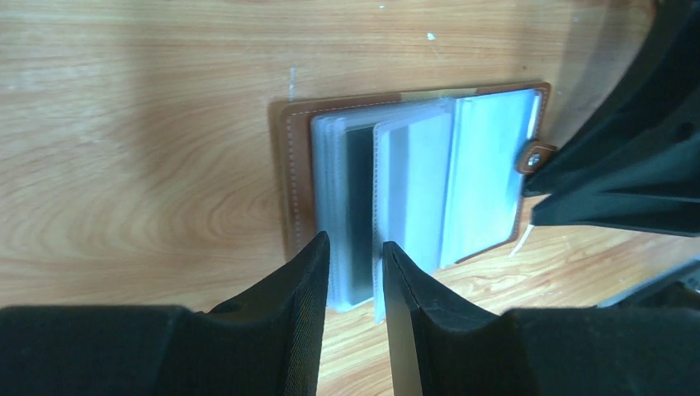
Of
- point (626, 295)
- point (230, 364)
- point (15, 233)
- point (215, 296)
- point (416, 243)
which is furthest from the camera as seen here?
point (626, 295)

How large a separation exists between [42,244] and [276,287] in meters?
0.091

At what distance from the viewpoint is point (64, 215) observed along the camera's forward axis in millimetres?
119

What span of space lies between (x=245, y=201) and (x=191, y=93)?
4.6 cm

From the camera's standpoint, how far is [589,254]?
0.314 metres

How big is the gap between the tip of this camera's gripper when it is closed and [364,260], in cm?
1.6

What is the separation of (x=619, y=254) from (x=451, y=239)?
25.2 centimetres

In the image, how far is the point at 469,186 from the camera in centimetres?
19.3

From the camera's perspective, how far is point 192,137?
0.130 m

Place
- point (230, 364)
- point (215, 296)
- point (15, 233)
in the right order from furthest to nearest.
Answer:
point (215, 296) > point (15, 233) > point (230, 364)

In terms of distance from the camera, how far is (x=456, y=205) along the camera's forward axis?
0.193 m

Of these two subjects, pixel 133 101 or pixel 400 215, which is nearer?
pixel 133 101

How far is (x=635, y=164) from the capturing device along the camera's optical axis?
164mm

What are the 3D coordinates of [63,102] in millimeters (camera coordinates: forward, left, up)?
(109, 90, 31)

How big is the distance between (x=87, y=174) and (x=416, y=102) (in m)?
0.132

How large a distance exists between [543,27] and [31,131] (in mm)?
230

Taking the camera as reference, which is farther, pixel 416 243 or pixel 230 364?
pixel 416 243

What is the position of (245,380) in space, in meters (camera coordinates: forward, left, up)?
(0.052, 0.016, -0.026)

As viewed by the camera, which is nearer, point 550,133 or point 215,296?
point 215,296

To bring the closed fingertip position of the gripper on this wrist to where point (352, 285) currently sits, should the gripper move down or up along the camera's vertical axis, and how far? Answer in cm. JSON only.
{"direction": "down", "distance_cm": 2.0}

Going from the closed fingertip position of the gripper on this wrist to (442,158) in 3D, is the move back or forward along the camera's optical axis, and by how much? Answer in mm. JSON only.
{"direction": "forward", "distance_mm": 23}

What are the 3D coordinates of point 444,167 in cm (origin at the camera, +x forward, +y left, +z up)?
(17.6, -4.4, 1.7)

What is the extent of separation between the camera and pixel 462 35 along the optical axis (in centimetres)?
16.9

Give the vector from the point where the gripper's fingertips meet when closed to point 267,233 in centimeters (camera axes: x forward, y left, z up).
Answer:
(0.8, 3.9, 0.4)

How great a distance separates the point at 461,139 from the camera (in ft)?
0.585

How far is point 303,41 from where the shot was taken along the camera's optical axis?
0.136 m

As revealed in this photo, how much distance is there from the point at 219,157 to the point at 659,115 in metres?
0.219
